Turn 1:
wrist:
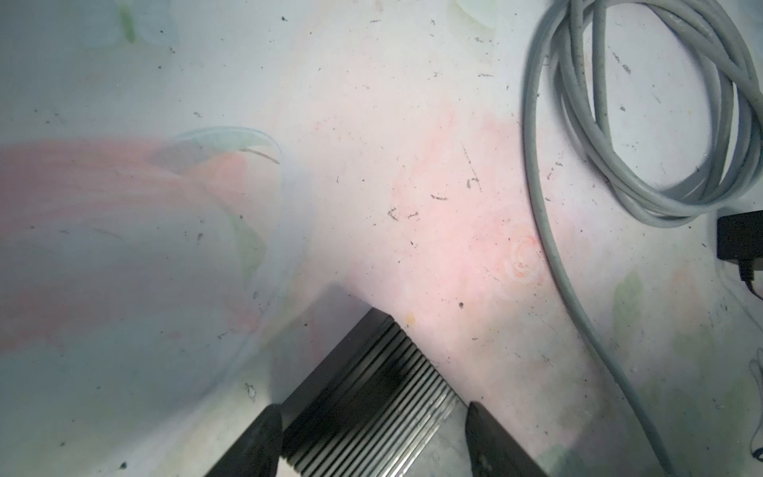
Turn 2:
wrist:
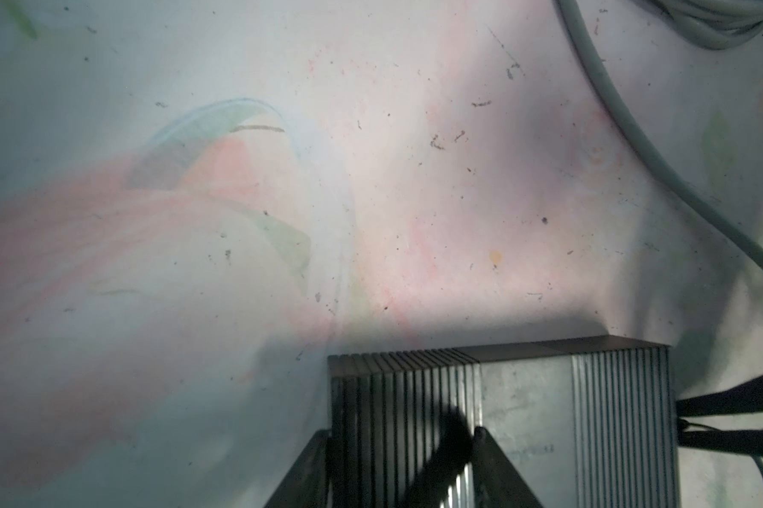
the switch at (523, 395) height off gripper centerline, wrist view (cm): up 1.0
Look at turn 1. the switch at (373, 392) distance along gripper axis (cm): 1.5
